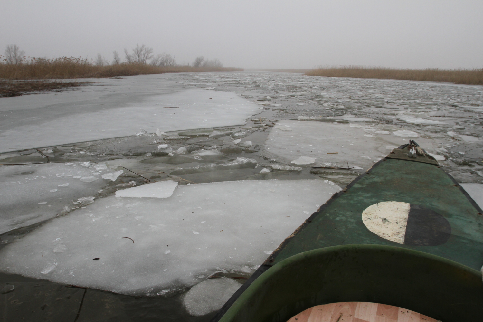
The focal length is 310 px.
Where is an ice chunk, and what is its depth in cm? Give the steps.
Position in the image: (332, 144)
Endpoints: (265, 142), (431, 146)
Span in the image = √((431 - 265)² + (146 - 142)²) = 166 px
Physical span ≈ 260.0 cm
Distance from the camera = focal length × physical span / span in the image = 310 × 260.0 / 166 = 485.5 cm
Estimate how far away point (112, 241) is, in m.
2.511
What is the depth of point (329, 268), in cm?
169.9
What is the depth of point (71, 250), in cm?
241.4
